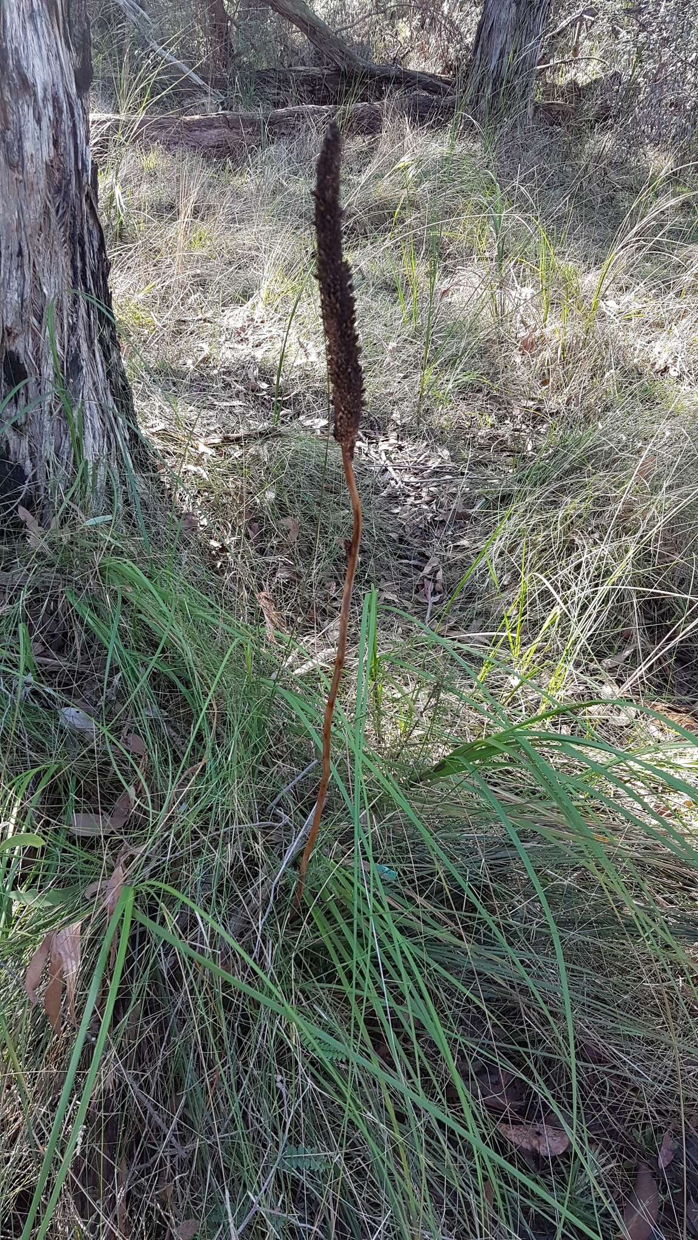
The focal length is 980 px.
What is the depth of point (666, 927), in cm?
162.8
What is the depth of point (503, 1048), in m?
1.645
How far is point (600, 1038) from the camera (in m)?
1.622
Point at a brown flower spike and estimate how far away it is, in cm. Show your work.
Position in the image: (345, 417)
Opposite edges: (295, 900), (333, 125)
Apparent size = sqrt((333 - 295)^2 + (900 - 125)^2) = 776 px
Physical size ≈ 82.7 cm
Depth = focal length * physical size / apparent size = 980 * 82.7 / 776 = 104.4 cm
